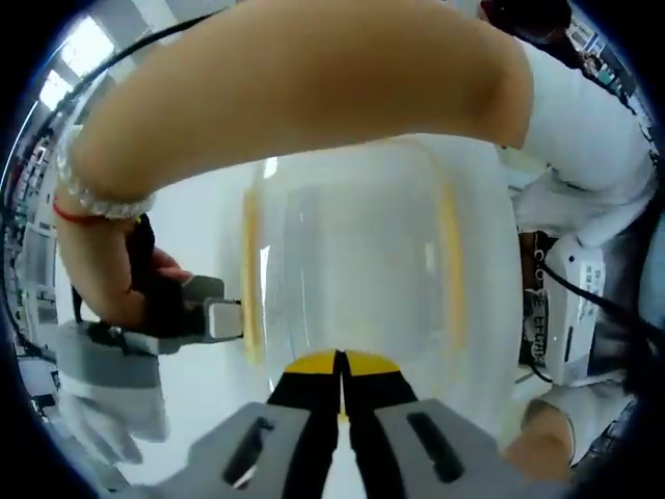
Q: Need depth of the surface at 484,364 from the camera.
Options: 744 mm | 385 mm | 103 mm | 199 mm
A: 199 mm
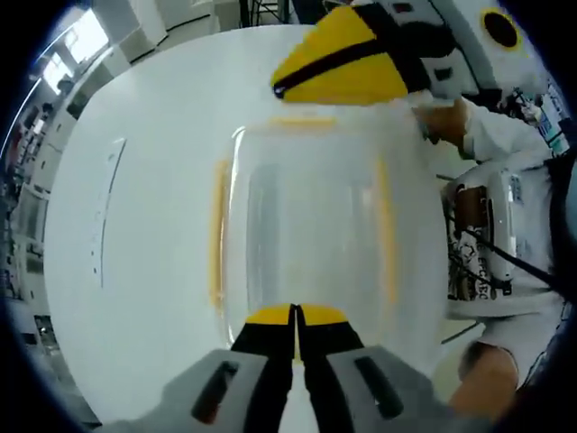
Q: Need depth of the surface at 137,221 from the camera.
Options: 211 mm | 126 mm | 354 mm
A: 211 mm
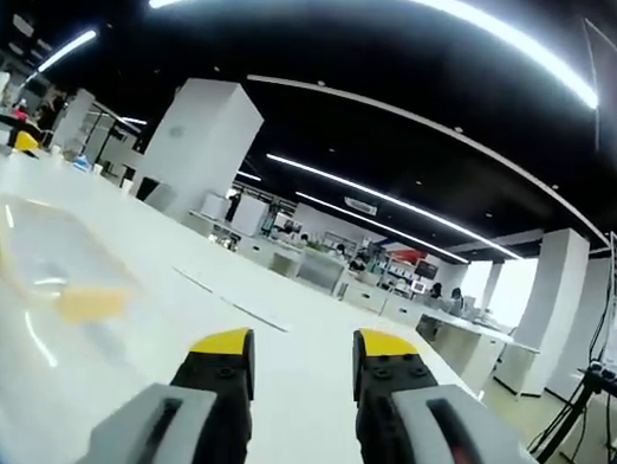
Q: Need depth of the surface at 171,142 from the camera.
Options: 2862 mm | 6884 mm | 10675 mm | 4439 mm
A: 2862 mm
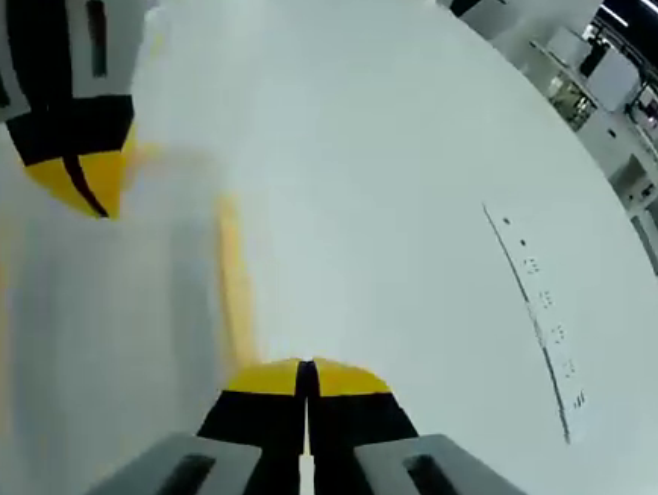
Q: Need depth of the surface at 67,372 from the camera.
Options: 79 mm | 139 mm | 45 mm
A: 139 mm
